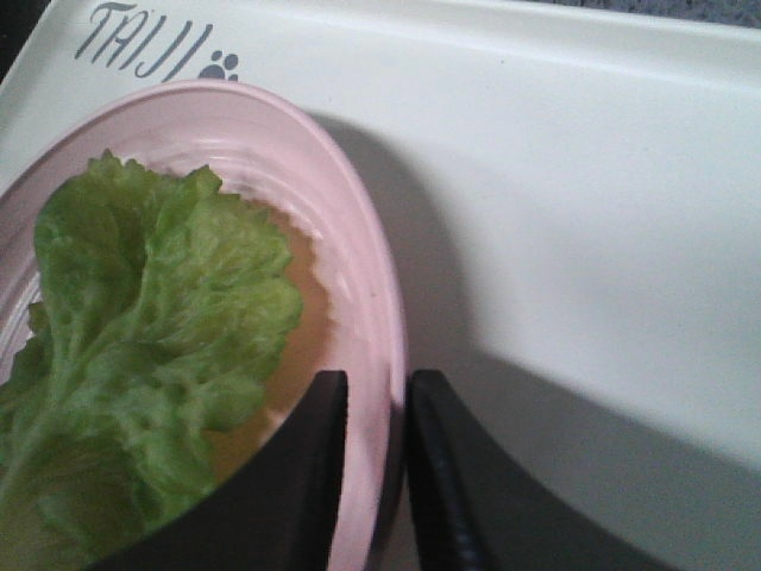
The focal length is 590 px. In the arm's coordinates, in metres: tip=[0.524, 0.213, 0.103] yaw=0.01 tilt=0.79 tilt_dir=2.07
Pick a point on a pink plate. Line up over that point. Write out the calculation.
Pink plate: at (270, 154)
Going straight down, the gripper lands at: (388, 416)
Gap right in the picture ≈ -0.049 m
Gap up in the picture ≈ 0.082 m
Picture right, in the arm's axes = (cos(yaw), sin(yaw)) = (cos(0.01), sin(0.01)) = (1.000, 0.010)
Picture up, in the arm's axes = (-sin(yaw), cos(yaw)) = (-0.010, 1.000)
Move = gap right · picture right + gap up · picture up = -0.049 · (1.000, 0.010) + 0.082 · (-0.010, 1.000) = (-0.050, 0.082) m
Goal = tip + move = (0.524, 0.213) + (-0.050, 0.082) = (0.474, 0.295) m
Length of the move = √((-0.050)² + 0.082²) = 0.096 m
Lined up before the move (within 0.02 m)? 0.096 ≥ 0.02, so no
